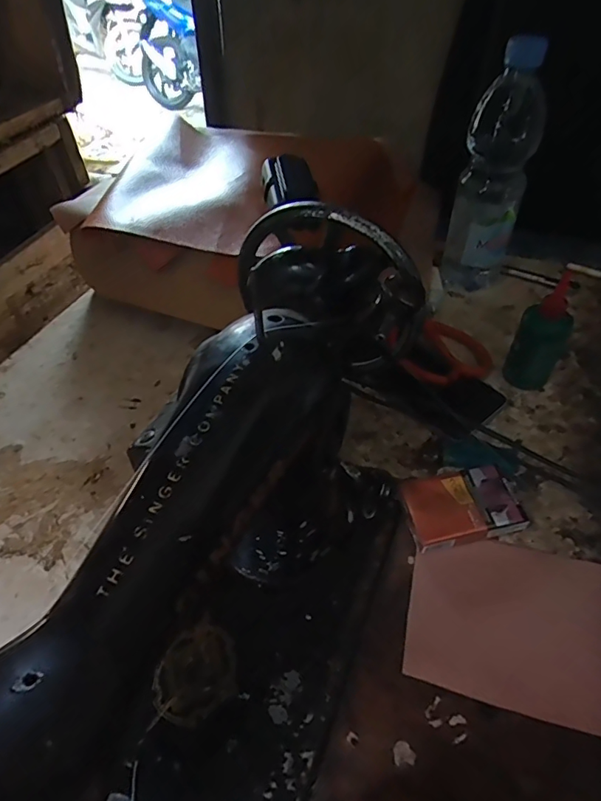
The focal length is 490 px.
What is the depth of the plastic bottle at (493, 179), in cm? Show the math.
Edges: (529, 35), (465, 292)
Actual size ≈ 26.8 cm
Size in the image = √((529 - 465)² + (292 - 35)²) = 265 px
Distance = focal length × actual size / size in the image = 490 × 26.8 / 265 = 49.6 cm
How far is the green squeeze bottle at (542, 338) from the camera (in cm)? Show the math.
Edges: (568, 271), (521, 389)
Actual size ≈ 11.5 cm
Size in the image = √((568 - 521)² + (389 - 271)²) = 127 px
Distance = focal length × actual size / size in the image = 490 × 11.5 / 127 = 44.4 cm
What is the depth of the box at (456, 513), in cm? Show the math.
Edges: (409, 521), (519, 503)
Actual size ≈ 8.7 cm
Size in the image = √((519 - 409)² + (521 - 503)²) = 111 px
Distance = focal length × actual size / size in the image = 490 × 8.7 / 111 = 38.4 cm
